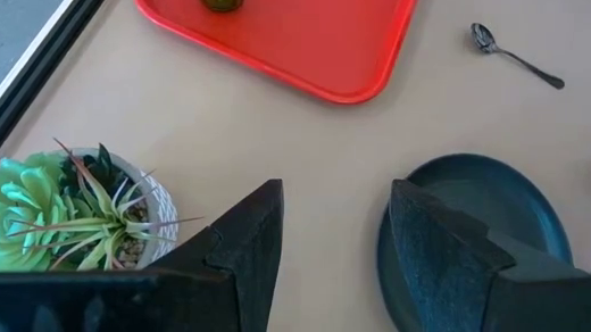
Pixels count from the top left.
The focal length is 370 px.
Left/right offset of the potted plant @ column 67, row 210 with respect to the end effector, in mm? Left: 181 mm.
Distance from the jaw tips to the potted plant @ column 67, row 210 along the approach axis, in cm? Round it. About 13 cm.
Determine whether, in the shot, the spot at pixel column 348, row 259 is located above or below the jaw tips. Below.
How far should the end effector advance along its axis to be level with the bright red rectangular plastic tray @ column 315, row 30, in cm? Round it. About 43 cm.
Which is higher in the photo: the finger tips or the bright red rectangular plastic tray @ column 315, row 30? The bright red rectangular plastic tray @ column 315, row 30.
